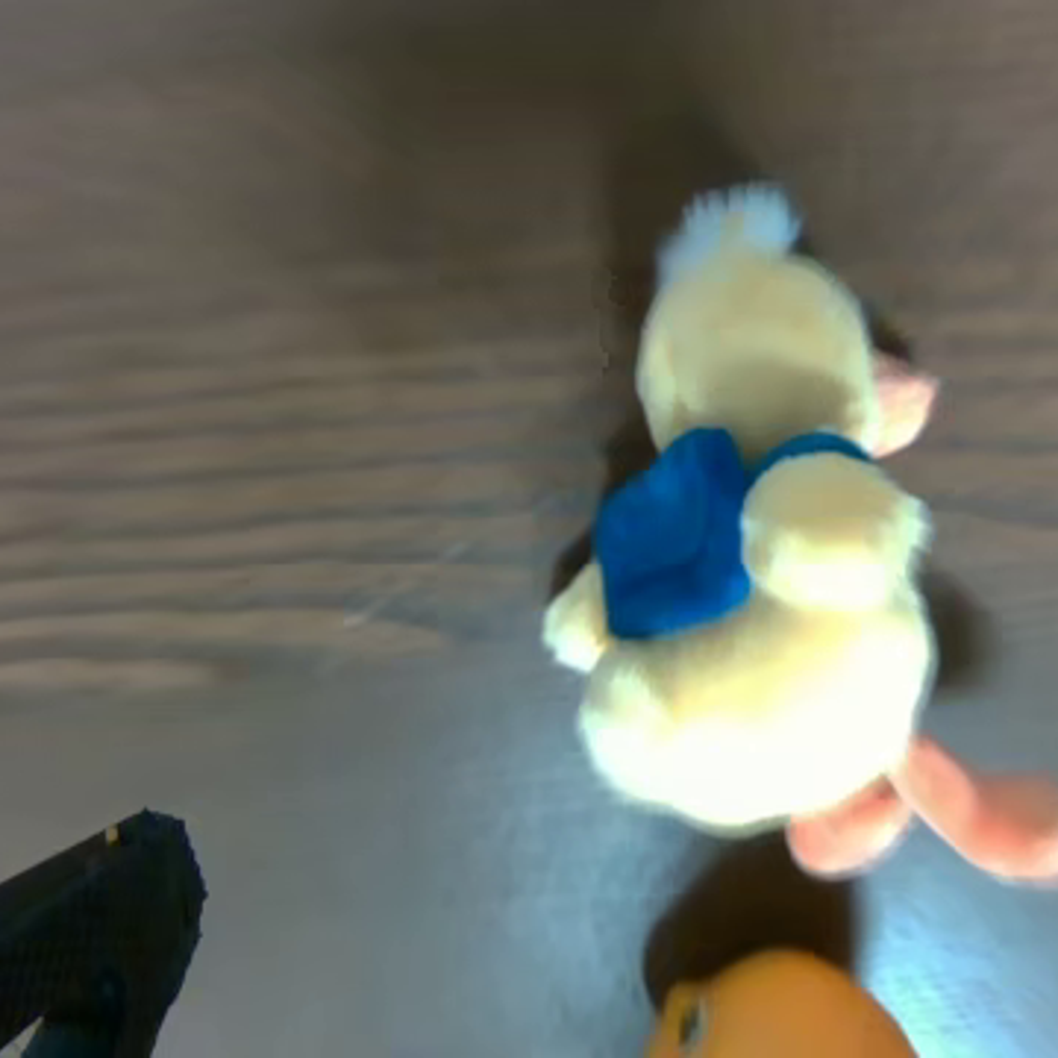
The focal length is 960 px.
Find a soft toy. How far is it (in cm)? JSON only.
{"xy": [739, 627], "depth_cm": 17.8}
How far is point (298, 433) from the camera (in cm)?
23.3
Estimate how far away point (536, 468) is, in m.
0.233
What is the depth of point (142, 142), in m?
0.226
